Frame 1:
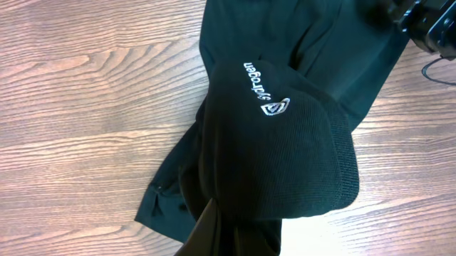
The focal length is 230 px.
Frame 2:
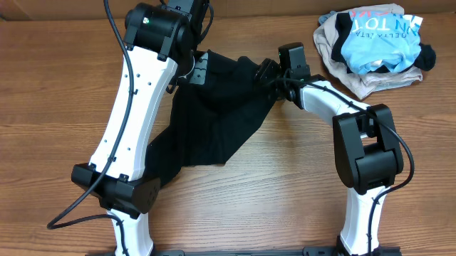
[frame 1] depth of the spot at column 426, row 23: 21 cm
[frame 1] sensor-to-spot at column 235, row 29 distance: 32 cm
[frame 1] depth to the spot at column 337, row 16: 31 cm
